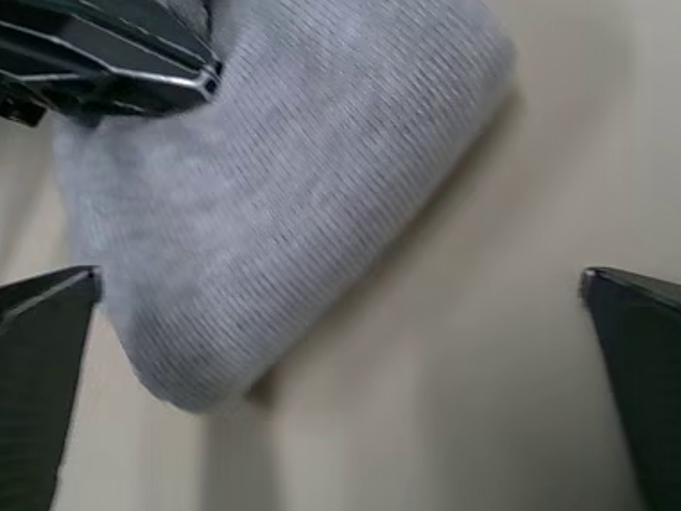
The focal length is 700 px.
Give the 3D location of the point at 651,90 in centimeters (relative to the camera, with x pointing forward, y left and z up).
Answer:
(10.2, -4.5, 2.4)

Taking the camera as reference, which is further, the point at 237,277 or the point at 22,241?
the point at 22,241

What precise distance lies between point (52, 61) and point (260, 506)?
9.6cm

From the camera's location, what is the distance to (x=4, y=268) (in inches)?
8.55

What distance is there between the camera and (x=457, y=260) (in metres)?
0.113

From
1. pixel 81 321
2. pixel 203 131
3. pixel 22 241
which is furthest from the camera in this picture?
pixel 22 241

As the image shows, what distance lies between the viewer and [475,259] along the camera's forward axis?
0.111 meters

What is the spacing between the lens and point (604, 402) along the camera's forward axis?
95 mm

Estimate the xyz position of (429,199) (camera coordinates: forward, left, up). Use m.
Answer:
(0.119, -0.015, 0.009)

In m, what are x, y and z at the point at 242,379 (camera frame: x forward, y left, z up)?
(0.117, 0.016, -0.020)

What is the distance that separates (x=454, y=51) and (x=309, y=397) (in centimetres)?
6.3

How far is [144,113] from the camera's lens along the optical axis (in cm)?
14.5

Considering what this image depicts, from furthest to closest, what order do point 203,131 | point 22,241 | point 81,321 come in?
point 22,241, point 203,131, point 81,321

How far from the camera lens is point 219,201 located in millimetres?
120

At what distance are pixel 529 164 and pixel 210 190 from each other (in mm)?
54

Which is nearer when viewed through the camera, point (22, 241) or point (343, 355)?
point (343, 355)

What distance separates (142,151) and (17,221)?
105 mm

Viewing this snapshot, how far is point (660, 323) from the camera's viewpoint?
0.272 feet

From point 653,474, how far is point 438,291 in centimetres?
4.1

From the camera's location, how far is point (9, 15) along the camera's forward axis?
143mm

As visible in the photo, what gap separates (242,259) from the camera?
0.112m

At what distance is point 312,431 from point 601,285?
5.4 cm

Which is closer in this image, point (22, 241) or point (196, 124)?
point (196, 124)
